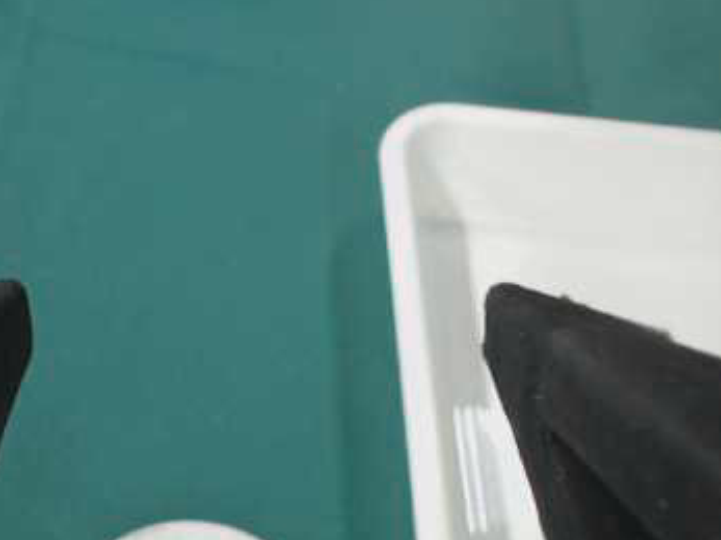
Q1. Please identify which of the spot at x=572, y=439 and the spot at x=699, y=258 is nearest the camera.
A1. The spot at x=572, y=439.

Q2. Distance of the spot at x=281, y=410 from the lens?
A2. 16.7 inches.

Q3. Range to the spot at x=75, y=181?
A3. 18.7 inches.

